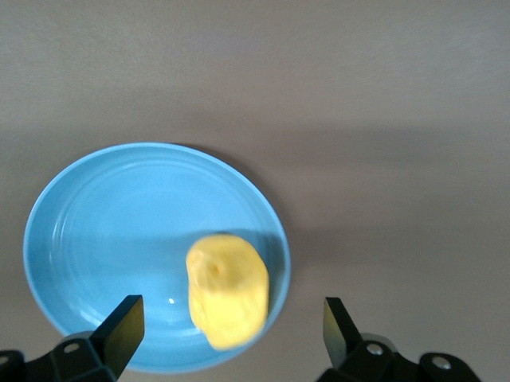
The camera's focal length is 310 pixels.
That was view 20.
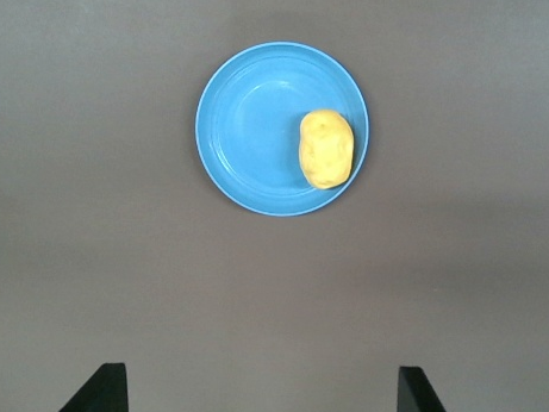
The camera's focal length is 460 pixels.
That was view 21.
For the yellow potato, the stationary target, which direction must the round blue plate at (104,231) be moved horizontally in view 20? Right
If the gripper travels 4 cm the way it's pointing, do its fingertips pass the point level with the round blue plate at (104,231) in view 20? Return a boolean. False
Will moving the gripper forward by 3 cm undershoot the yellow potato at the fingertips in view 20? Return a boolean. True
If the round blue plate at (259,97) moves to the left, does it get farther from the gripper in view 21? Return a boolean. True
